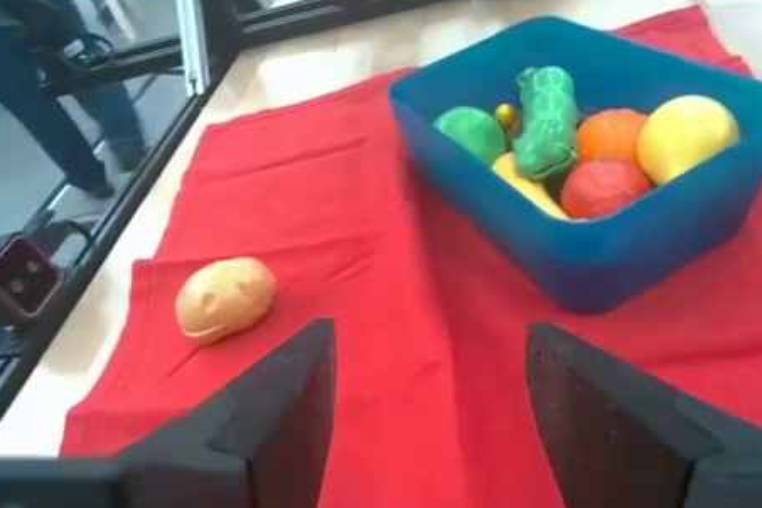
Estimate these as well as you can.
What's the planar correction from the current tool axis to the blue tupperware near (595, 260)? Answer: The alignment correction needed for the blue tupperware near (595, 260) in the tool frame is 7.7 cm right and 2.5 cm down.
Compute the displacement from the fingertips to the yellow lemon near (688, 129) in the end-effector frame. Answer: Along the gripper's own axes, the yellow lemon near (688, 129) is offset from the fingertips by 12.9 cm right, 2.5 cm up and 15.9 cm forward.
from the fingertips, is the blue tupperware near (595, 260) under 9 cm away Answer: Nope.
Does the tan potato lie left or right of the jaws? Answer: To reach the tan potato, the hand has to go left.
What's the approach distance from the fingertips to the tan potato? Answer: The axial distance from the jaws to the tan potato is 17.7 cm.
